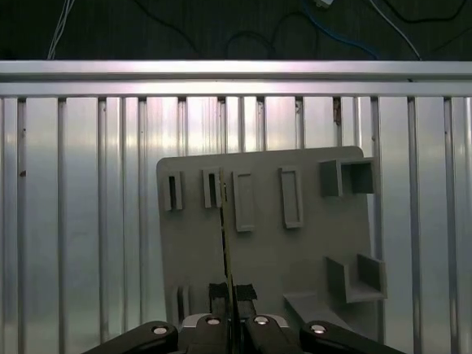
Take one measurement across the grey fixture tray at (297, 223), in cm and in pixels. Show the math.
Physical size ≈ 20.5 cm
Edges: (162, 253), (369, 241)
Apparent size = √((369 - 162)² + (253 - 241)²) = 207 px
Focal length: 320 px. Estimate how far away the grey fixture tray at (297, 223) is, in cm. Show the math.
Depth = focal length × physical size / apparent size = 320 × 20.5 / 207 = 31.7 cm
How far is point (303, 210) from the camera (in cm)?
31.6
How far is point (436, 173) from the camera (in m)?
0.331
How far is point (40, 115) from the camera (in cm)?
31.8
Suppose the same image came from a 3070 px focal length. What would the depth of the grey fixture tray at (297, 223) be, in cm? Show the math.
Depth = focal length × physical size / apparent size = 3070 × 20.5 / 207 = 304.0 cm
